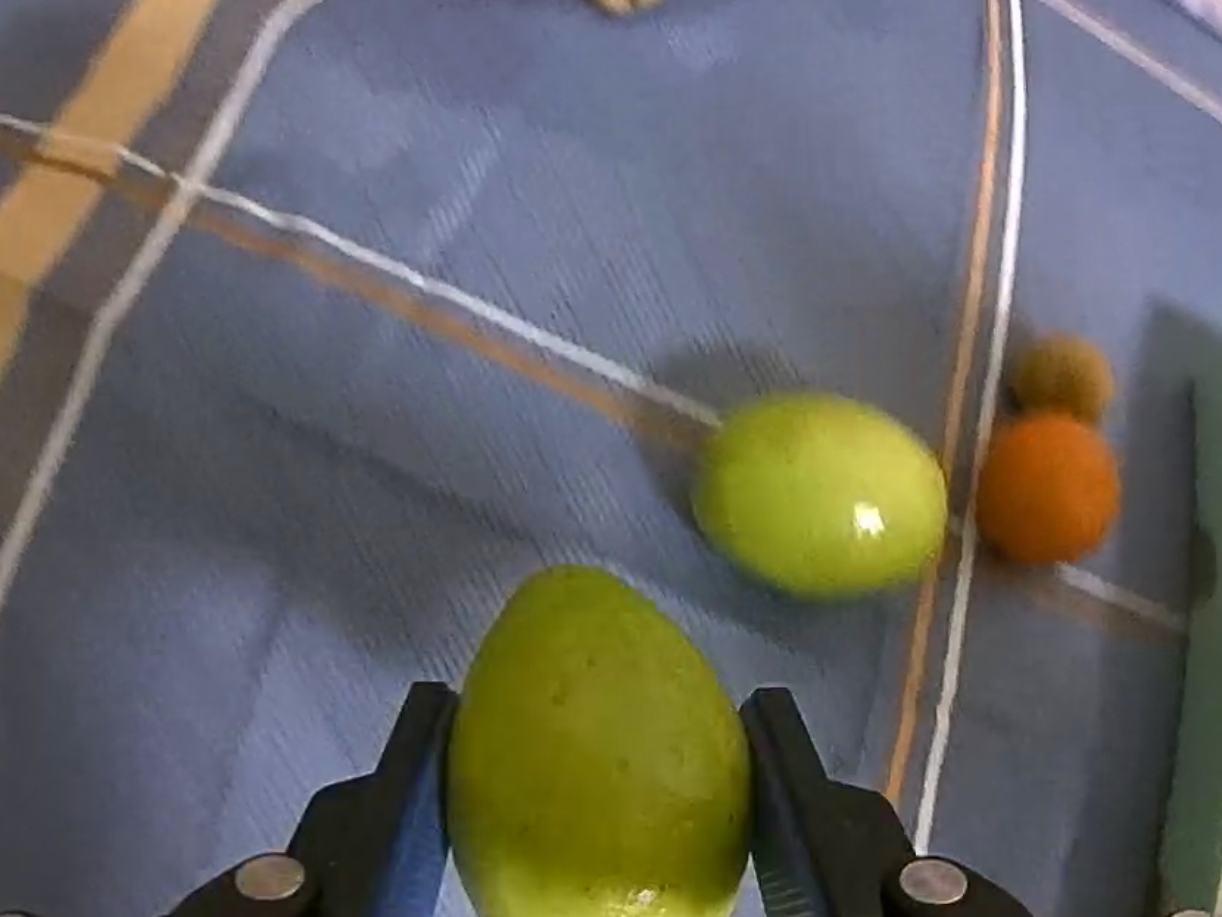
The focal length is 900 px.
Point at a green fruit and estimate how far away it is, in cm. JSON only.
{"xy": [594, 772], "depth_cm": 9.0}
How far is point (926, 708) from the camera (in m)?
0.185
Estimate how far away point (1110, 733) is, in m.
0.192
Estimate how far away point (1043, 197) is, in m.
0.238
